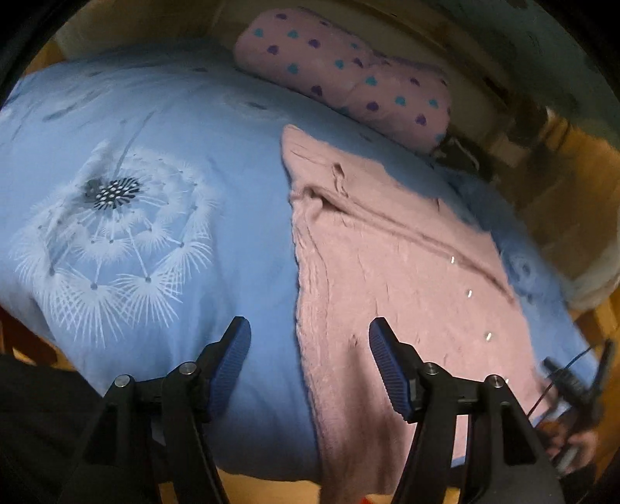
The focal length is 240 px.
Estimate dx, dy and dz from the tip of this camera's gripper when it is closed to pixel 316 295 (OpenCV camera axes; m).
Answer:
(0.005, -0.011, 0.028)

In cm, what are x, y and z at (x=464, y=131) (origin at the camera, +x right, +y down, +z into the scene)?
(97.3, -80.4, 109.6)

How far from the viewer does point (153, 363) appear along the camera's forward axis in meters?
0.08

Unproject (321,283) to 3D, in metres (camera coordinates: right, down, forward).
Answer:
(0.009, 0.017, 0.168)

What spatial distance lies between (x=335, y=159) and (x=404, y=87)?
24.31 inches

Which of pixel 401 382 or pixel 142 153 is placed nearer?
pixel 401 382

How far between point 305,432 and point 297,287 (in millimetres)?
95

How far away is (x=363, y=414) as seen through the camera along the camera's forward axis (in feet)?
0.38

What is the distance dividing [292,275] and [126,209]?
13.1 cm

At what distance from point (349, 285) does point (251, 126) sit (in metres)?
0.29

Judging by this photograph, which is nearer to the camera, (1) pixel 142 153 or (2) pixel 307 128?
(1) pixel 142 153

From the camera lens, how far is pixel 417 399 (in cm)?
6.2

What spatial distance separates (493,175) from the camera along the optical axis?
3.283 feet

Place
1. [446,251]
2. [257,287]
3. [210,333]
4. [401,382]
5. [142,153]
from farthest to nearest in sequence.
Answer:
[446,251] > [142,153] > [257,287] > [210,333] > [401,382]

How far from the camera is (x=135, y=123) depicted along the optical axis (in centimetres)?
20.8

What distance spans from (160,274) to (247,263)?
0.06m

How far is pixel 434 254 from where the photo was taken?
0.28 meters

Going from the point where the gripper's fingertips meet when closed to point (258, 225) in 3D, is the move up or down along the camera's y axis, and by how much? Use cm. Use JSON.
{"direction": "up", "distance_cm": 6.2}

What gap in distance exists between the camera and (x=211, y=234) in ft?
0.51

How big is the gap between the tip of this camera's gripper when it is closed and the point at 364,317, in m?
0.05

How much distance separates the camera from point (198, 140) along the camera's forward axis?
0.24 m

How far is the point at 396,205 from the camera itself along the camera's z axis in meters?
0.30

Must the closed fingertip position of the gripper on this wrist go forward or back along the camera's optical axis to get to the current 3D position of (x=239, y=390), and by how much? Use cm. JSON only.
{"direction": "back", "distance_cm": 3.1}

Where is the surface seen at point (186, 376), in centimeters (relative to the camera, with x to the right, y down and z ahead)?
(-4.2, 4.0, 6.6)

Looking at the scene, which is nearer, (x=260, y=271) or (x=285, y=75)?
(x=260, y=271)

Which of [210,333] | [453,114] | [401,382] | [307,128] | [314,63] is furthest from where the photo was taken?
[453,114]

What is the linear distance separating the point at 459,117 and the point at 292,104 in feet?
3.90
